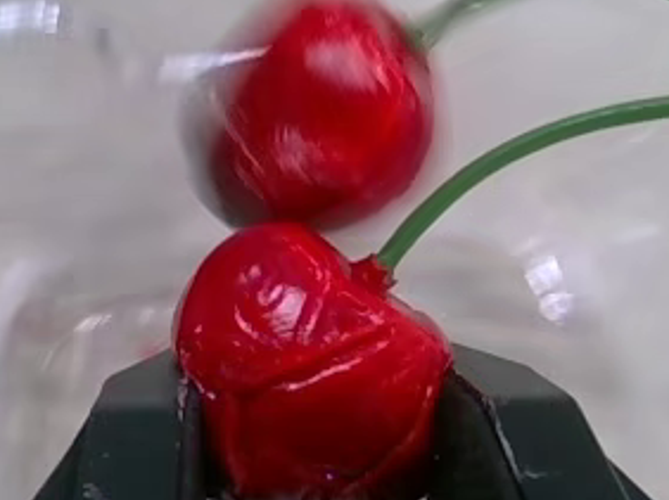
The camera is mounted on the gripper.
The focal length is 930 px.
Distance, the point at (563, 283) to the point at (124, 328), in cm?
9.6 centimetres

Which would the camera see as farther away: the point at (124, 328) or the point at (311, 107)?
the point at (124, 328)

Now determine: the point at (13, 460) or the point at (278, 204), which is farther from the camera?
the point at (13, 460)

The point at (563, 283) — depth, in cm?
20.7 centimetres

